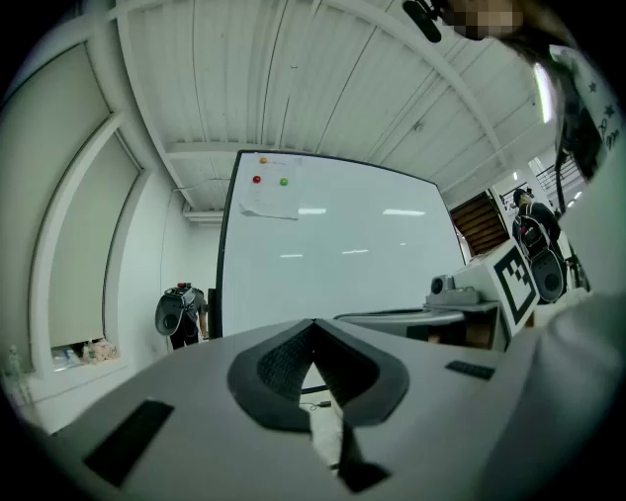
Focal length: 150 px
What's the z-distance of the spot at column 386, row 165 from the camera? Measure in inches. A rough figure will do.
74 inches

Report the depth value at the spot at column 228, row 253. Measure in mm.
420 millimetres

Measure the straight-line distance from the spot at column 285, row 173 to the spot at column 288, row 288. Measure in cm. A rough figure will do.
43 centimetres

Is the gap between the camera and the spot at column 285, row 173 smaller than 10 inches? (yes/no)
no

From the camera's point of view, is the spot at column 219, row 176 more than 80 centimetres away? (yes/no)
yes

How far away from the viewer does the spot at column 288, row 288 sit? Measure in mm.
438 millimetres

